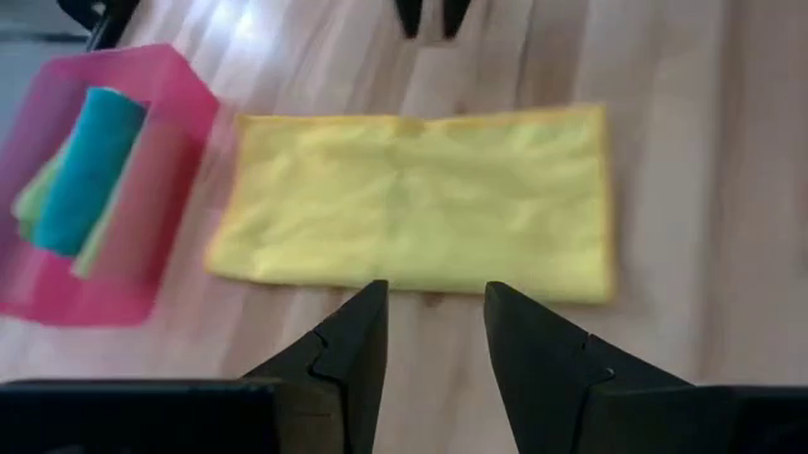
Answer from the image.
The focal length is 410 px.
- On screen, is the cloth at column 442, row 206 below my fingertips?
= no
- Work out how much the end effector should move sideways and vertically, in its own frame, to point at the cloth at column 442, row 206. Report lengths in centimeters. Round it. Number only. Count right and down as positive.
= 2, 3
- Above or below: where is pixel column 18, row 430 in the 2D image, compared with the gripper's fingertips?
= below
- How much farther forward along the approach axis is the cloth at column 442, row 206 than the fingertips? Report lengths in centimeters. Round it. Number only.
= 20
